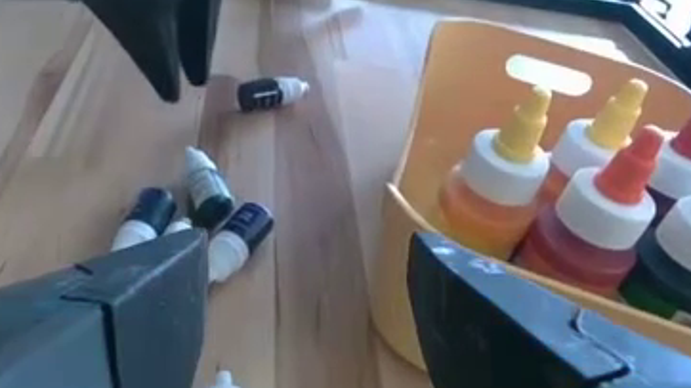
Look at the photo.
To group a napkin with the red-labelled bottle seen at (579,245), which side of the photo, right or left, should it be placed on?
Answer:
right
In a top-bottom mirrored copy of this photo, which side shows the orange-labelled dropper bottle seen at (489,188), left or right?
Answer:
right
